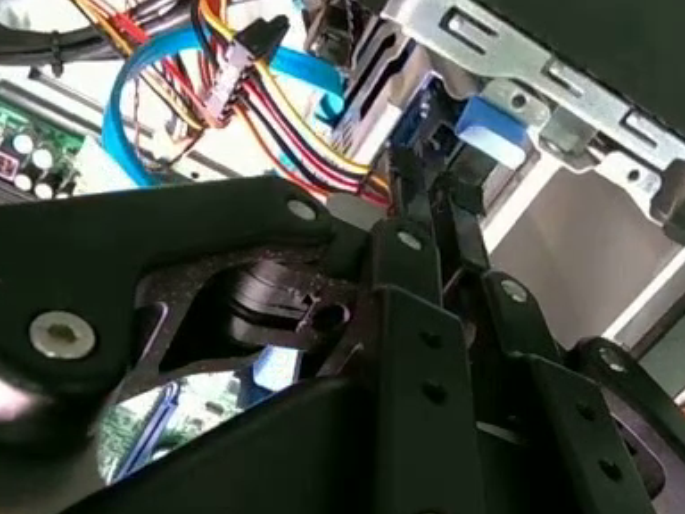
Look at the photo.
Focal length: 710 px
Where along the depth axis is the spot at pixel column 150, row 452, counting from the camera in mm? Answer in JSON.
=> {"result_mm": 416}
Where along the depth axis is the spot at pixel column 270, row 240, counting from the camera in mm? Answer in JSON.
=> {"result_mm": 102}
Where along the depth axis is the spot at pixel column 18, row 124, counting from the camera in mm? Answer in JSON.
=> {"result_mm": 316}
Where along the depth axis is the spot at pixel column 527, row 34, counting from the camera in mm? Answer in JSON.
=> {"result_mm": 142}
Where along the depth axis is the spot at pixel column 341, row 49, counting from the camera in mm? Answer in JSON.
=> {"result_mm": 273}
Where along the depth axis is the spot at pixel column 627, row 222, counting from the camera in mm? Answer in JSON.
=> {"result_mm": 227}
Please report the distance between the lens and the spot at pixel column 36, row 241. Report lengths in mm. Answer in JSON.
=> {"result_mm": 80}
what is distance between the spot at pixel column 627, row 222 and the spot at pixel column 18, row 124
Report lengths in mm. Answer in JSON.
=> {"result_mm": 256}
